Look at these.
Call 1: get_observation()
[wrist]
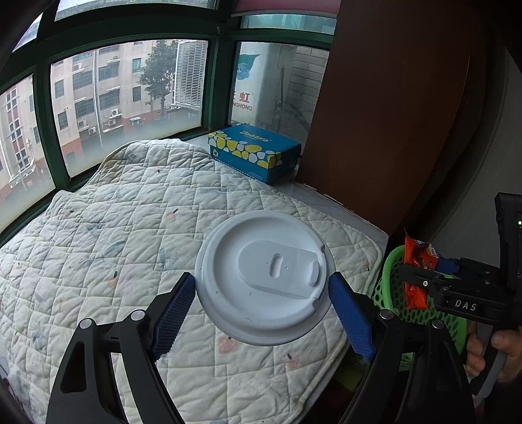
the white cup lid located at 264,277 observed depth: 4.4 inches
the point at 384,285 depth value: 10.1 inches
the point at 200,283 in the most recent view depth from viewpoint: 4.4 inches
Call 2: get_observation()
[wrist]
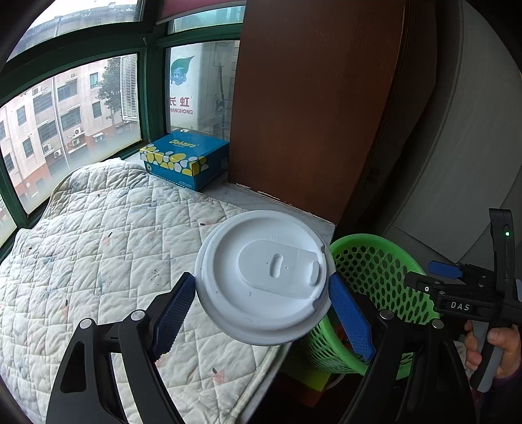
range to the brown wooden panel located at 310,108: 12.5 inches
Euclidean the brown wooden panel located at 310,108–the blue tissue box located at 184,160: 11.6 inches
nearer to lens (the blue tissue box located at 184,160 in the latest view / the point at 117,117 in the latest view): The blue tissue box located at 184,160 in the latest view
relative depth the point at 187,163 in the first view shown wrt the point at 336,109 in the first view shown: 6.0 inches
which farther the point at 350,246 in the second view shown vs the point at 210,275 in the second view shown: The point at 350,246 in the second view shown
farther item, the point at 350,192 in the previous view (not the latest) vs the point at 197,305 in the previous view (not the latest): The point at 350,192 in the previous view (not the latest)
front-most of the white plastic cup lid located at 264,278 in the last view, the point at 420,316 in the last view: The white plastic cup lid located at 264,278 in the last view
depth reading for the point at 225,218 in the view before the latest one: 15.6 inches
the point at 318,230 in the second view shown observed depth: 16.7 inches
